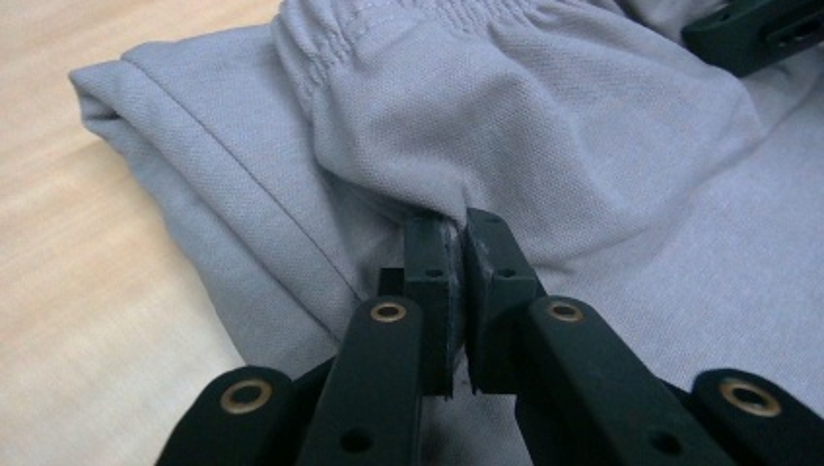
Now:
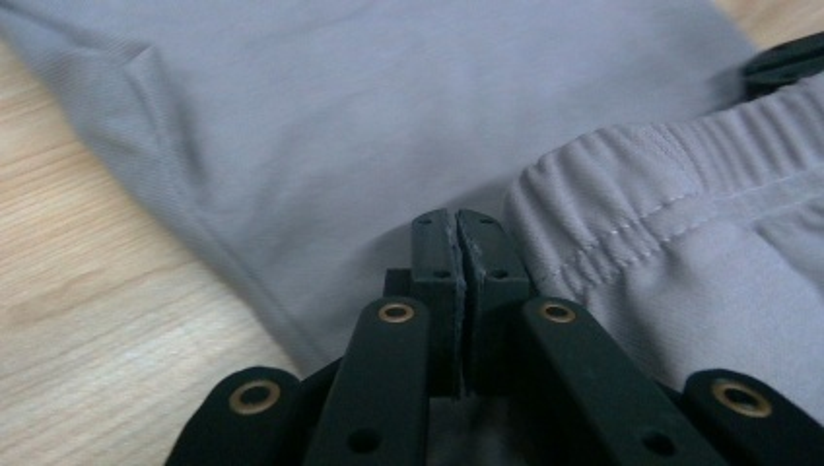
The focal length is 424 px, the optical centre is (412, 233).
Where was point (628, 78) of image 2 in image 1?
out of view
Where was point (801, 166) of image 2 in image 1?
out of view
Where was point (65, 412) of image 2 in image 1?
out of view
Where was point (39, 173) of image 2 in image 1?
out of view
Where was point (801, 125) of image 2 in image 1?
out of view
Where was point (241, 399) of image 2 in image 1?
on the gripper
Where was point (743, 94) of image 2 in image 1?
out of view
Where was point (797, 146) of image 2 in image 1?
out of view
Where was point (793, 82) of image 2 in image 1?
out of view
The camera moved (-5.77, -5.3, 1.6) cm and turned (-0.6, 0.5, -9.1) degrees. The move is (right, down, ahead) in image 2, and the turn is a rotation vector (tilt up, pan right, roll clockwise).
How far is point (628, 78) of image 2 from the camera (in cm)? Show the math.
In image 1: out of view, so can't triangulate
Depth by eye ≈ 16.2 cm
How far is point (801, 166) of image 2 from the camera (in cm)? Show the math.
In image 1: out of view, so can't triangulate
Depth by eye ≈ 11.1 cm
